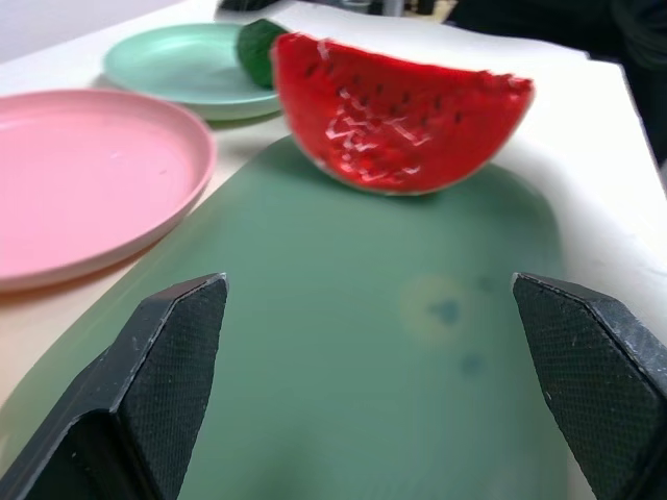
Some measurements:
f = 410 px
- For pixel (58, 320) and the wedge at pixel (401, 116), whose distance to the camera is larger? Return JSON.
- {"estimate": "wedge at pixel (401, 116)"}
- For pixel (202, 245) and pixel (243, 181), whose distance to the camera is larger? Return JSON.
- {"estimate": "pixel (243, 181)"}
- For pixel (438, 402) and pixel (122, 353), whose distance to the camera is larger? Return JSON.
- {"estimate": "pixel (438, 402)"}
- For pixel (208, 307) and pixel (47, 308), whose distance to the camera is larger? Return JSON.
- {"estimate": "pixel (47, 308)"}
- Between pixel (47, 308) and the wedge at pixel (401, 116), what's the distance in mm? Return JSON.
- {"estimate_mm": 216}
